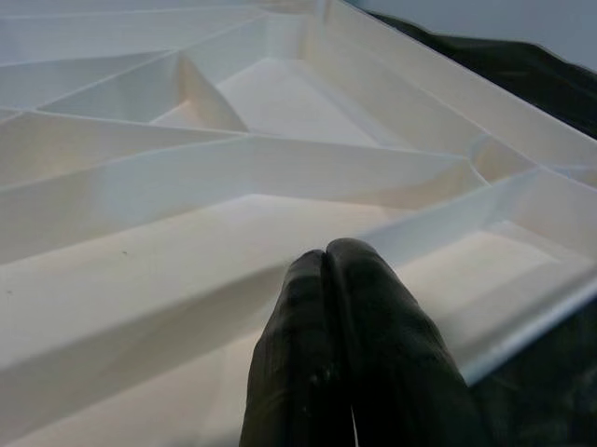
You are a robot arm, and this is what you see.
camera to the point at (174, 371) distance pls
a) 2.9 centimeters
b) 11.1 centimeters
c) 5.7 centimeters
d) 1.5 centimeters
-> b
Where along the depth axis is the point at (520, 302), counting from the camera?
a) 14.0 centimeters
b) 8.0 centimeters
-> a
Please tell me the depth of the point at (403, 303) as seen from the camera.
a) 9.9 centimeters
b) 6.8 centimeters
c) 14.5 centimeters
d) 4.6 centimeters
-> b
At what distance from the camera does the point at (518, 209) appear?
a) 10.3 centimeters
b) 17.1 centimeters
c) 6.2 centimeters
-> b
Report the depth value at the point at (168, 379).
a) 5.7 centimeters
b) 10.9 centimeters
-> b
Relative to the camera, is the point at (381, 271) nearer than the point at (350, 207)?
a) No
b) Yes
-> b
How far are the point at (403, 303) and the point at (520, 302) from each other?
a) 5.4 centimeters
b) 9.7 centimeters
-> b
